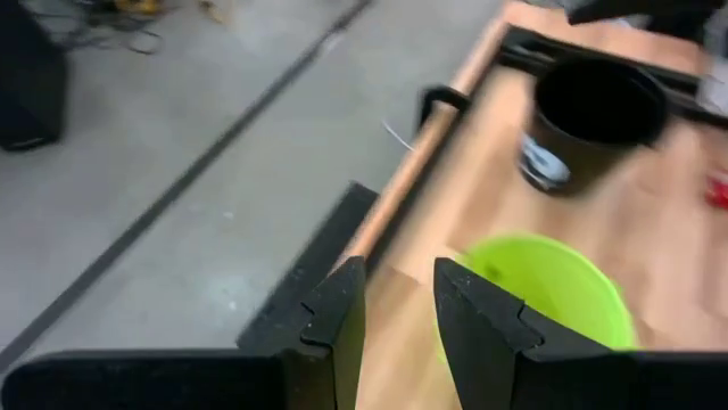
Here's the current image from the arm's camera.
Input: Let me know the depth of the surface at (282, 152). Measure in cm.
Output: 162.6 centimetres
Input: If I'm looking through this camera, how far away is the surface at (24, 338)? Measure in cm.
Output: 127.0 centimetres
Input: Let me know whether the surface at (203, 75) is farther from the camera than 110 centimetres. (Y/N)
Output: Y
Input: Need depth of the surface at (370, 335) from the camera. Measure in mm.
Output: 394 millimetres
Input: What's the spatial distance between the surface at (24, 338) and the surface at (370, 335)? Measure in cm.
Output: 151.5 centimetres
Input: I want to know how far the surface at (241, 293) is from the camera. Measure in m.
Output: 1.298 metres
